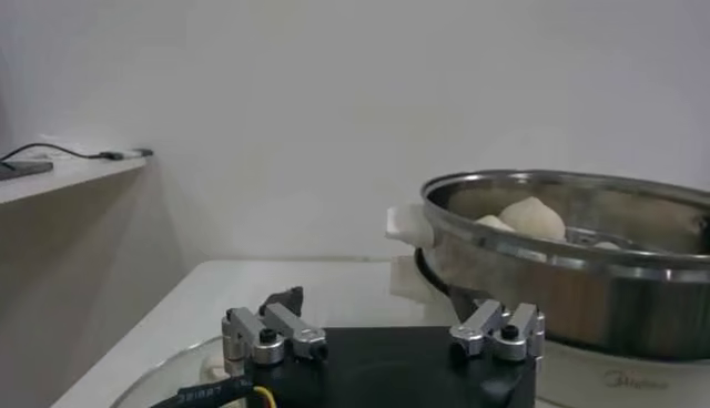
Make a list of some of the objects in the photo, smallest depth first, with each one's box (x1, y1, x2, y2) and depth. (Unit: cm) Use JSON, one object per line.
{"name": "stainless steel steamer pot", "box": [388, 170, 710, 360], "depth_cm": 22.4}
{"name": "white steamed bun", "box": [476, 215, 514, 232], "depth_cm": 35.7}
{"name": "white steamed bun", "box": [499, 196, 566, 241], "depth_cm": 41.6}
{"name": "white wall shelf", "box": [0, 157, 146, 204], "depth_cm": 52.3}

